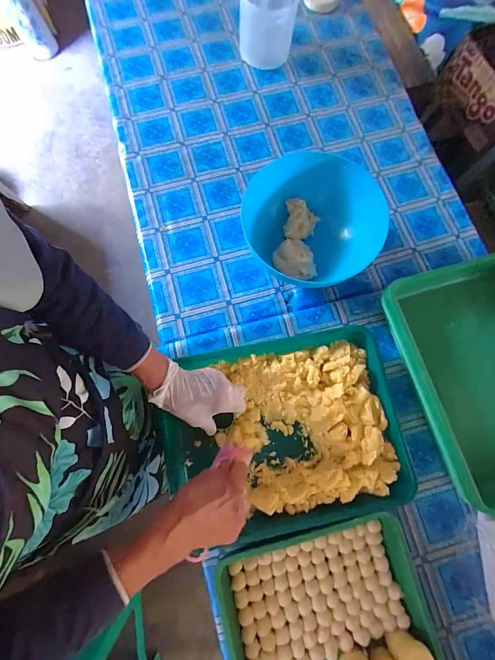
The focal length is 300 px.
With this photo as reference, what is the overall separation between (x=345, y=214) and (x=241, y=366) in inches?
13.20

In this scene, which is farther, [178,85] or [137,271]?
[137,271]

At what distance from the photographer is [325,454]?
472 mm

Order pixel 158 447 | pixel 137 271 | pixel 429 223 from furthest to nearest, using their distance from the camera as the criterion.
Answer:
pixel 137 271 → pixel 429 223 → pixel 158 447

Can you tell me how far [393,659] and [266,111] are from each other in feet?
3.22

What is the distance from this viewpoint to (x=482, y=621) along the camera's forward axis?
17.19 inches

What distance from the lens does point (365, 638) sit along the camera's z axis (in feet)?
1.35

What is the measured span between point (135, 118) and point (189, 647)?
1.53 meters

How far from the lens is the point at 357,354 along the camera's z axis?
0.48 meters

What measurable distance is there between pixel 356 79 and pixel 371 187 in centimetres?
38.0

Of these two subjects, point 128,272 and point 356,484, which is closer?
point 356,484

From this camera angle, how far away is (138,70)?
710 millimetres

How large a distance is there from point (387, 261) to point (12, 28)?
2.08 meters

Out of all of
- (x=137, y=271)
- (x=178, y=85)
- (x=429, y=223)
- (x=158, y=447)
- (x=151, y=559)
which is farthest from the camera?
(x=137, y=271)

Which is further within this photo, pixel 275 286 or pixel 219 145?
pixel 219 145

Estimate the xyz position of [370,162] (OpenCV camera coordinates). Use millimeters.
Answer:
(259, -354, 627)

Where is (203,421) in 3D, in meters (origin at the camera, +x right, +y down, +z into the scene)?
(-0.062, 0.130, 0.416)

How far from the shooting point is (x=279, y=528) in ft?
1.38

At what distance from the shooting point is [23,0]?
1308mm

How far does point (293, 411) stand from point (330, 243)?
31.7 centimetres

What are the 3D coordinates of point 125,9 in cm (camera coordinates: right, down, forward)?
(-30.6, -80.3, 73.2)

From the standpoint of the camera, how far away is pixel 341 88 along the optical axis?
0.67m

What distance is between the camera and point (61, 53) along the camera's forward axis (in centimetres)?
142.4
